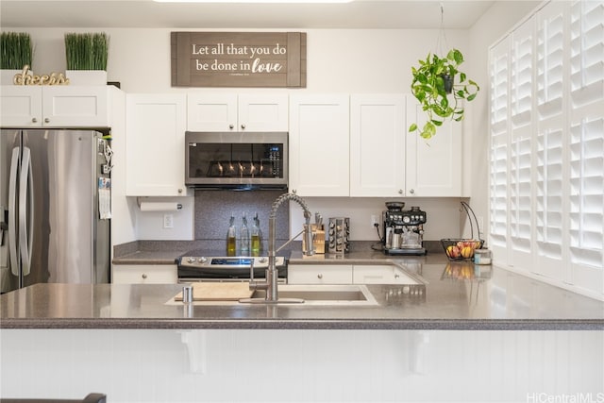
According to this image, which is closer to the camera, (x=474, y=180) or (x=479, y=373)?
(x=479, y=373)

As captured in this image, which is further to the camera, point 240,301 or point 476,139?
point 476,139

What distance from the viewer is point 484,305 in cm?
188

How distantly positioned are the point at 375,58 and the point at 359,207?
1177 millimetres

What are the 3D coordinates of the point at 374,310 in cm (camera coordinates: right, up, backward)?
(25, -38, -176)

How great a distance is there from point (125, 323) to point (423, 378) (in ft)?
3.45

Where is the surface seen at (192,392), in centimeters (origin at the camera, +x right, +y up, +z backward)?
(-40, -69, -186)

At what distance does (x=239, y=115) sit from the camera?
3779 millimetres

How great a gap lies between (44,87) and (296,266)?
2141 millimetres

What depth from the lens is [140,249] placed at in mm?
4102

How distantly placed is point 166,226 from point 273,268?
7.76 feet

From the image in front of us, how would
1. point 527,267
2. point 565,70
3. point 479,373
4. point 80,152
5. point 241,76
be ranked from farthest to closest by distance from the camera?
point 241,76
point 80,152
point 527,267
point 565,70
point 479,373

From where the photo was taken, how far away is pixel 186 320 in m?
1.63

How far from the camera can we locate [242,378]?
6.08 feet

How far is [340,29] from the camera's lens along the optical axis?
4020 millimetres

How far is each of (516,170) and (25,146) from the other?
9.89ft

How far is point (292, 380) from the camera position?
6.09 feet

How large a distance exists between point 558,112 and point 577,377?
113cm

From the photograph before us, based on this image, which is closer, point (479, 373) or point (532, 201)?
point (479, 373)

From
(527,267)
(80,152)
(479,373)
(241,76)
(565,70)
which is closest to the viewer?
(479,373)

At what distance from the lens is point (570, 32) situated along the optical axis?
2.19 m

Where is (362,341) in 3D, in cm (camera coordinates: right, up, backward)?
(22, -51, -186)

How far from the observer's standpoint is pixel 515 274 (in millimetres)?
2734
